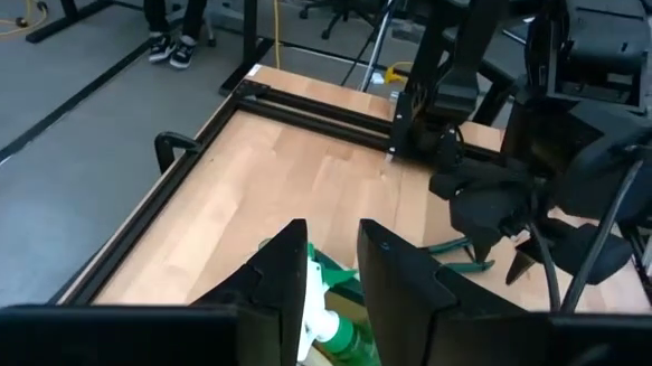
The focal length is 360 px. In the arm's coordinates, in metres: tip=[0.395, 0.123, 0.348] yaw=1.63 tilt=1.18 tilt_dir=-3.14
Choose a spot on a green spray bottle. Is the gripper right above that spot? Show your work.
Green spray bottle: at (330, 327)
Spot straight below the gripper: below the picture
Offset right in the picture: about 0.041 m
Offset up in the picture: about 0.064 m
Picture right, in the arm's axes = (cos(yaw), sin(yaw)) = (cos(1.63), sin(1.63)) = (-0.059, 0.998)
Picture up, in the arm's axes = (-sin(yaw), cos(yaw)) = (-0.998, -0.059)
Move = offset right * picture right + offset up * picture up = 0.041 * (-0.059, 0.998) + 0.064 * (-0.998, -0.059) = (-0.066, 0.037) m
New position = tip + move = (0.395, 0.123) + (-0.066, 0.037) = (0.329, 0.160) m
Distance to move = sqrt((-0.066)^2 + 0.037^2) = 0.076 m
Lined up (within 0.02 m)? 0.076 >= 0.02, so no
